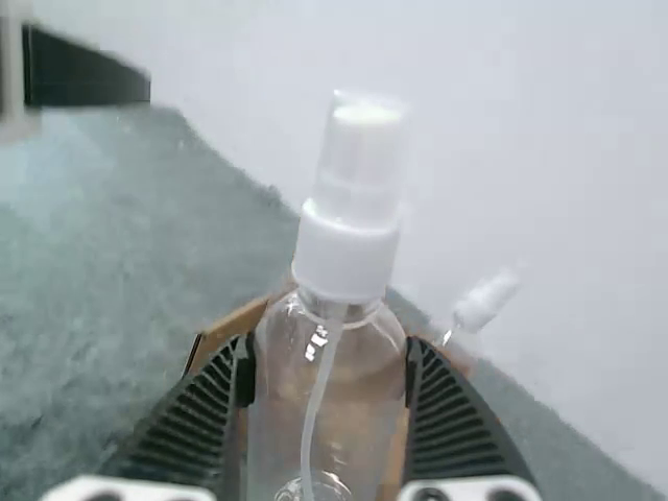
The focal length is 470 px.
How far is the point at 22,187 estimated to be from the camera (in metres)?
0.42

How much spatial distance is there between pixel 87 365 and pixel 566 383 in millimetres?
419

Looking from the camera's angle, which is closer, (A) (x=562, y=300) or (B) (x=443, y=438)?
(B) (x=443, y=438)

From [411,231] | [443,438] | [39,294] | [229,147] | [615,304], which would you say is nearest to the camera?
[443,438]

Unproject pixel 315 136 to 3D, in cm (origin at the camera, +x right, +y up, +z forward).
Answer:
(-3.5, 14.3, 58.4)

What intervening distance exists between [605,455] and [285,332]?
1.491 ft

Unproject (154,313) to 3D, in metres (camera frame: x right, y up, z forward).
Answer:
(-0.143, -0.047, 0.357)

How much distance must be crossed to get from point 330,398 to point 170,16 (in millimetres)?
737

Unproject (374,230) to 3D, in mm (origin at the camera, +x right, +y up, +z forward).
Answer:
(6, 4, 99)

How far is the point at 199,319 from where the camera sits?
14.63 inches

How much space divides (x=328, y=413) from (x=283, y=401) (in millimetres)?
12

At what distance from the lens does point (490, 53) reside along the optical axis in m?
0.47

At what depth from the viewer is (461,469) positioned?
8.2cm

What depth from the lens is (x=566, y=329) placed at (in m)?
0.46

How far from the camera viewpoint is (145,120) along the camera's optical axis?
0.67 meters

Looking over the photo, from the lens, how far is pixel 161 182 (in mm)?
533

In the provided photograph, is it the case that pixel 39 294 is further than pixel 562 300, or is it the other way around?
pixel 562 300

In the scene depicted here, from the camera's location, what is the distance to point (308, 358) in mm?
114

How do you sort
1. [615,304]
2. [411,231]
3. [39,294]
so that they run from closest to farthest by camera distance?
[39,294]
[615,304]
[411,231]

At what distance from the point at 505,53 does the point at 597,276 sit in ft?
0.75

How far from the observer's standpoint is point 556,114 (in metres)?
0.44

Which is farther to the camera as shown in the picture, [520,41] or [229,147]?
[229,147]

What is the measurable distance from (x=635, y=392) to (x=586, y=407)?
0.04 meters
